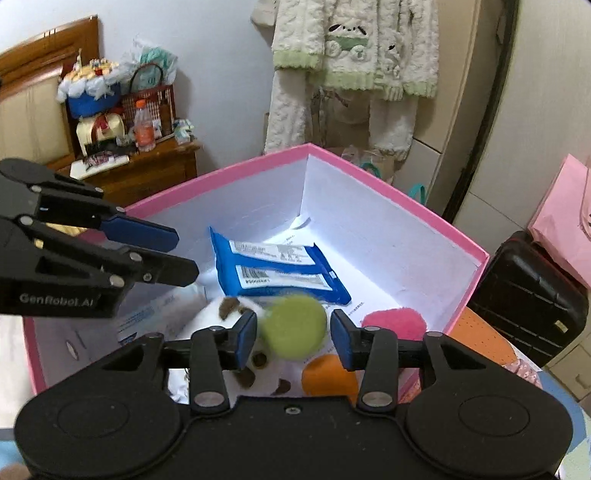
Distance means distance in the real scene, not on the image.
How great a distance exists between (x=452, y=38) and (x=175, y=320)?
1.094 m

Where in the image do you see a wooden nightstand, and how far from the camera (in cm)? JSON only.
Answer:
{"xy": [144, 168], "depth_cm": 81.2}

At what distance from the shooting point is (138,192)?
2.791ft

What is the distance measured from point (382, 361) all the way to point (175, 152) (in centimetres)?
93.4

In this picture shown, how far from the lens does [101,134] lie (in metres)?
0.760

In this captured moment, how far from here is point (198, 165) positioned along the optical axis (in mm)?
1338

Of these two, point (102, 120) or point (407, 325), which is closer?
point (407, 325)

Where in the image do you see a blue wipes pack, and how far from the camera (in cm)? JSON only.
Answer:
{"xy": [274, 265], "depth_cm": 24.6}

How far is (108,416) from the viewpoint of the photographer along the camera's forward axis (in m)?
0.041

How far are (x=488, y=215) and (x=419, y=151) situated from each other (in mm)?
387

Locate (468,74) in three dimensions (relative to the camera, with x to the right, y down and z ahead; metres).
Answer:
(0.591, -0.576, 0.717)

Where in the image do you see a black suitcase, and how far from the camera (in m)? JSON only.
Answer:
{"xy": [526, 294], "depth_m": 0.549}

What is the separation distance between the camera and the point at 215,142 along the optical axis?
4.282 ft

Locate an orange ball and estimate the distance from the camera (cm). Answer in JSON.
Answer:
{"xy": [324, 376], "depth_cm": 18.2}

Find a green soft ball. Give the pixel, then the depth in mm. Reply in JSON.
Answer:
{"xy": [295, 327], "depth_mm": 127}

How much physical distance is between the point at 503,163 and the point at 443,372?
0.893 meters

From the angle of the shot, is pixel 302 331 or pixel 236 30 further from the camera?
pixel 236 30

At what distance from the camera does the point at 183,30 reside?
86.4cm

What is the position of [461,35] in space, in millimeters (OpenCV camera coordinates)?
(556, -696, 646)

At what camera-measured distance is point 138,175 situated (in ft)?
2.677

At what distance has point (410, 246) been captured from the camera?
236 millimetres

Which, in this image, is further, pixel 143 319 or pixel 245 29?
pixel 245 29

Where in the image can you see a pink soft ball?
[394, 323]
